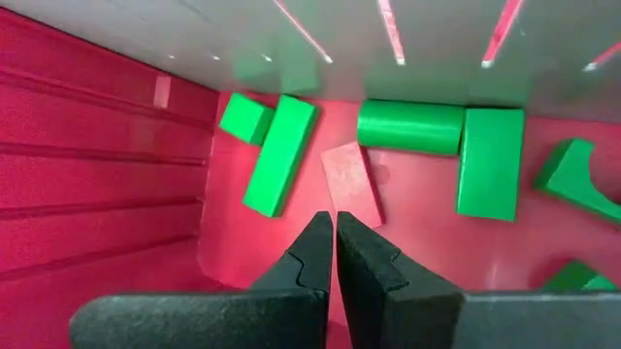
### Measure how far the red block seen at <351, 182> and the long green block seen at <279, 153> are from each other.
62 mm.

### how long is the wider green block seen at <490, 162>
63 mm.

### Which of the long green block seen at <279, 153> and the wider green block seen at <490, 162> is at the greater distance from the camera?
The long green block.

